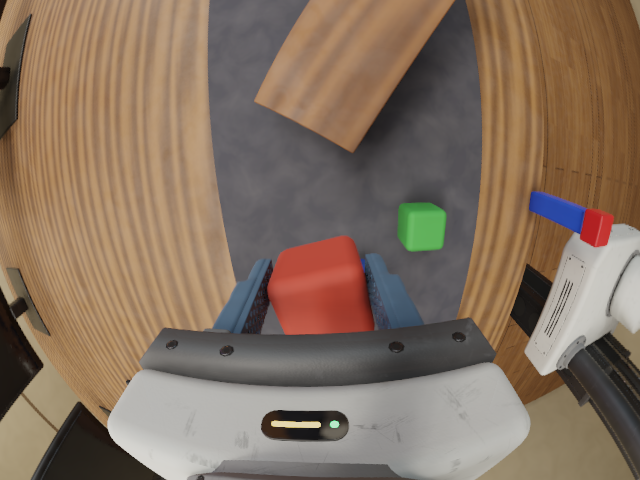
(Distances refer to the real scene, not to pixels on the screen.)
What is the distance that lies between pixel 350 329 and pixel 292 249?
0.07 m

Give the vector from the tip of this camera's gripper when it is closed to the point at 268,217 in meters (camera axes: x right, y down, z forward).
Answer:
(-0.071, -0.051, 0.182)

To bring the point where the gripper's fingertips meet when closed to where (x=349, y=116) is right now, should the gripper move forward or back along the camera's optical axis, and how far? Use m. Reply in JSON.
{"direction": "forward", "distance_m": 0.083}

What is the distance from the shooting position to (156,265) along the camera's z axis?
0.38 metres

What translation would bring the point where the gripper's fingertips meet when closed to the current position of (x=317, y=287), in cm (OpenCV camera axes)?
(-0.1, 0.5, -3.6)

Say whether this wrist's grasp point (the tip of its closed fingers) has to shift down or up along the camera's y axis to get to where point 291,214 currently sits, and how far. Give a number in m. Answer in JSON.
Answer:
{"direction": "up", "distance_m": 0.055}

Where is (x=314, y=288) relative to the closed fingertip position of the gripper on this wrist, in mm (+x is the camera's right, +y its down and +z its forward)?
(-2, 5, -36)

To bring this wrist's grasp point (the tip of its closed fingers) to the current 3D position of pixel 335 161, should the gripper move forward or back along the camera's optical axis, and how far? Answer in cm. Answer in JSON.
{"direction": "forward", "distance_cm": 15.3}

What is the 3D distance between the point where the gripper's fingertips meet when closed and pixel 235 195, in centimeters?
22.3

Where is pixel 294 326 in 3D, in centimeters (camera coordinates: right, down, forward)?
(-1.4, 4.9, 13.6)

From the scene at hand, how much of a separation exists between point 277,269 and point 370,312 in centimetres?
6.0

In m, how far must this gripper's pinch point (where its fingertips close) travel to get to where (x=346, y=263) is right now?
0.04

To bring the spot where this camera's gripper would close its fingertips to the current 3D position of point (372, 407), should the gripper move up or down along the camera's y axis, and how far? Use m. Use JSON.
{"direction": "down", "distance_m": 0.018}

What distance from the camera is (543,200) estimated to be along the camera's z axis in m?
0.29

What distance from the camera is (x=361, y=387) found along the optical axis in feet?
0.18

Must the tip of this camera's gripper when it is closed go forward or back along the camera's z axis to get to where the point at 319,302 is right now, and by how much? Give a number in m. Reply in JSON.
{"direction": "back", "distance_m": 0.033}

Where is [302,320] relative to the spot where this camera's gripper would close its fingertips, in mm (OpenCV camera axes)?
(-9, 25, -28)

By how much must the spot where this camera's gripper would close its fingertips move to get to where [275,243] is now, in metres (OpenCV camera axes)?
(-0.064, -0.015, 0.196)

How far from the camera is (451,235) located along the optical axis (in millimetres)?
350

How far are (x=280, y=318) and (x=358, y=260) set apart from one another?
5.5 centimetres
